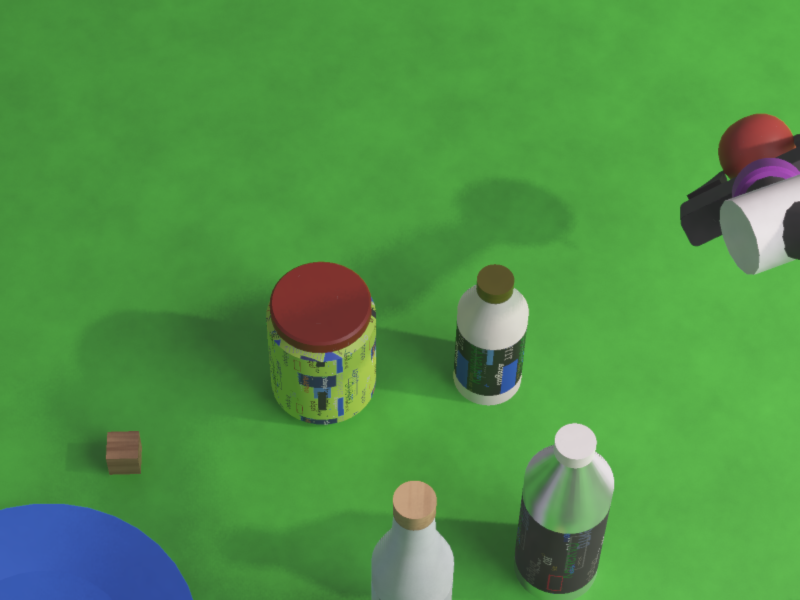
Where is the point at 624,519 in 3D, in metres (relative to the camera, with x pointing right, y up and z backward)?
(0.183, -0.179, -1.636)

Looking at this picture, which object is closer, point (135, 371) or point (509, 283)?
point (509, 283)

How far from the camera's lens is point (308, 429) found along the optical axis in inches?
66.18

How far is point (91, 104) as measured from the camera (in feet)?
6.165

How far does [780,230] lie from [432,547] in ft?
1.082

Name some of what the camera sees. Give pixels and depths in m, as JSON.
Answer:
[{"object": "cube", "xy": [124, 452], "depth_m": 1.637}, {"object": "jar", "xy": [322, 343], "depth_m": 1.584}]

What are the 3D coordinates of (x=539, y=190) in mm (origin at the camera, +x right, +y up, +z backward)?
(127, 100, -1827)

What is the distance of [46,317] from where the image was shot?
1742 millimetres

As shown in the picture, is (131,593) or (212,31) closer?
(131,593)

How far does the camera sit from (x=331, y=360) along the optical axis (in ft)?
5.242

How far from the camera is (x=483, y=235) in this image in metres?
1.797

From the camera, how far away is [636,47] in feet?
6.321

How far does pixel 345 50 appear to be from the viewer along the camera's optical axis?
1.920 metres

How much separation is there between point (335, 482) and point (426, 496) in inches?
10.99

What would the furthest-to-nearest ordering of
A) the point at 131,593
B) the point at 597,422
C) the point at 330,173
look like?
the point at 330,173
the point at 597,422
the point at 131,593

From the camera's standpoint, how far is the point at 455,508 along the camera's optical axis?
5.380ft

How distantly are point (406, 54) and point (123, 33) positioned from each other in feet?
0.897

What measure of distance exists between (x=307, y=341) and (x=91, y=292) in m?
0.265
